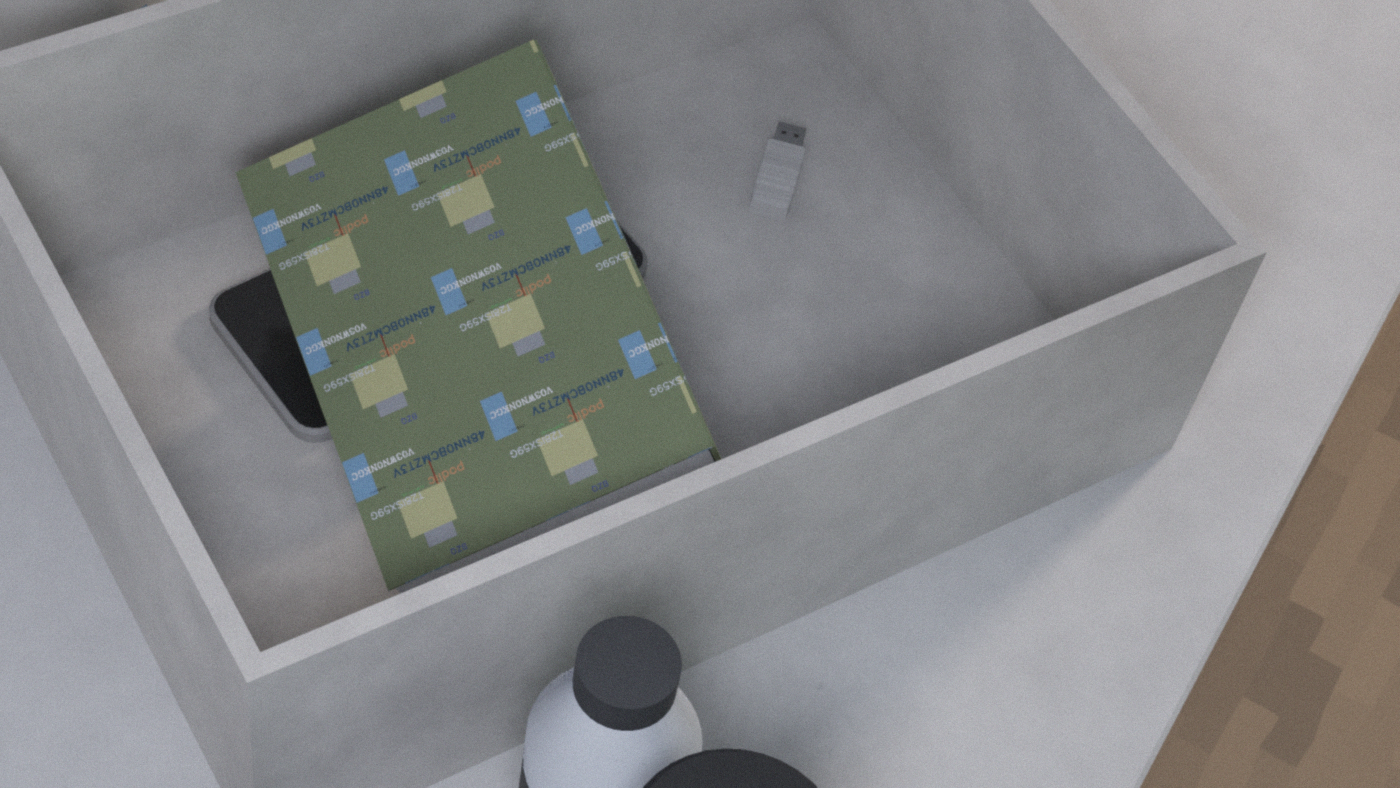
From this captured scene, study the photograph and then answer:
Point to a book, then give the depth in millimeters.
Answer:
[472, 319], 826 millimeters

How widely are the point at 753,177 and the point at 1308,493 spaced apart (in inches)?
42.35

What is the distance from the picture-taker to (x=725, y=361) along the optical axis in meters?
0.93

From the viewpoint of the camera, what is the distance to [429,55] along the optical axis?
3.051 ft

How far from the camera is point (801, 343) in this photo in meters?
0.94

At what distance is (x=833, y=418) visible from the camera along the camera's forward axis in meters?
0.77

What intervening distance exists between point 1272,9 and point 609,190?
1.074 ft

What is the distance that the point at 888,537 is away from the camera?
0.85 metres

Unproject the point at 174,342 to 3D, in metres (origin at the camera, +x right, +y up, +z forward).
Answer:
(-0.196, 0.019, 0.903)

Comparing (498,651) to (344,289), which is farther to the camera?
(344,289)

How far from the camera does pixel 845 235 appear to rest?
0.97 meters

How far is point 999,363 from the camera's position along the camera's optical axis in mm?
794

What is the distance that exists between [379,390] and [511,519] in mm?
68

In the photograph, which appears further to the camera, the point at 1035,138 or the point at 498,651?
the point at 1035,138

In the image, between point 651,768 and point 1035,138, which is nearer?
point 651,768

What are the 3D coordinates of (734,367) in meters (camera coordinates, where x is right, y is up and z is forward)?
(0.013, 0.010, 0.927)

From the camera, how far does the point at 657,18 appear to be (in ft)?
3.24

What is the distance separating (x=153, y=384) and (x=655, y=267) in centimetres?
19.9
